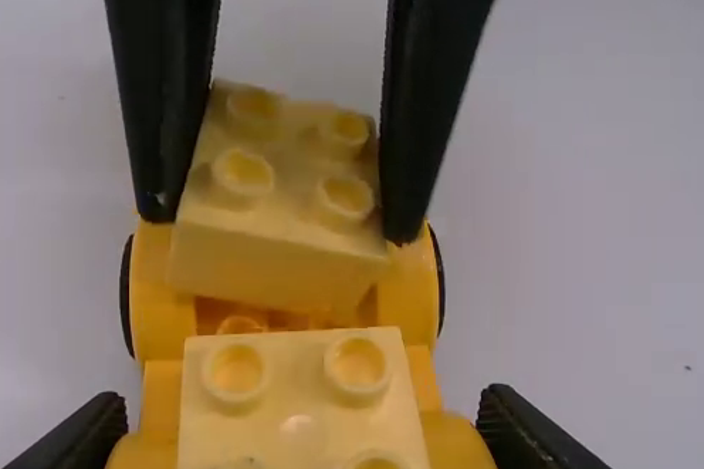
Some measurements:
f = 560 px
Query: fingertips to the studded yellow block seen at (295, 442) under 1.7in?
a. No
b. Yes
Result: b. Yes
